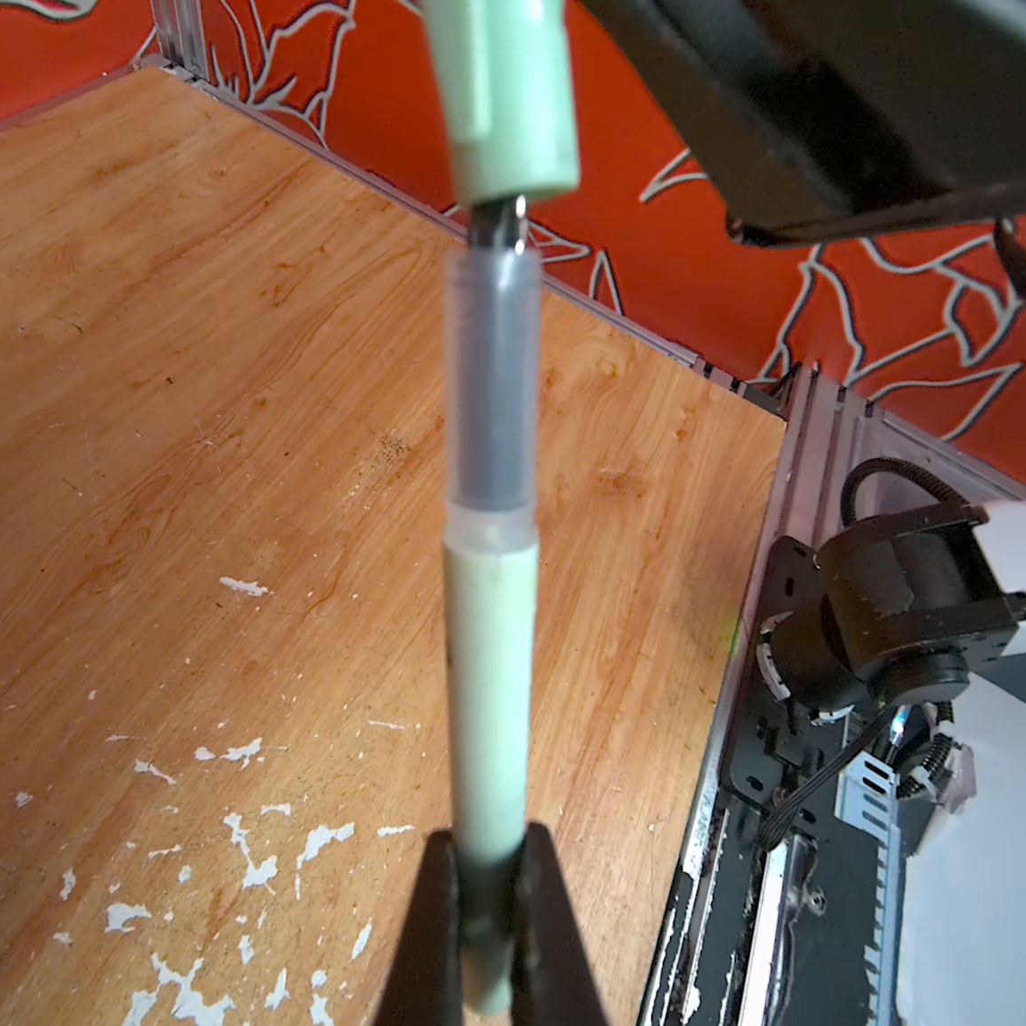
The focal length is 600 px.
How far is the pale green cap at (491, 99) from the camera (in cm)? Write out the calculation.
Physical size ≈ 1.3 cm
Edges: (442, 104), (573, 91)
Size in the image = √((573 − 442)² + (104 − 91)²) = 132 px
Distance from the camera = focal length × physical size / size in the image = 600 × 1.3 / 132 = 5.9 cm
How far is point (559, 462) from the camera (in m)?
0.47
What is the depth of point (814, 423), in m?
0.56
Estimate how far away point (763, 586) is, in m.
0.45
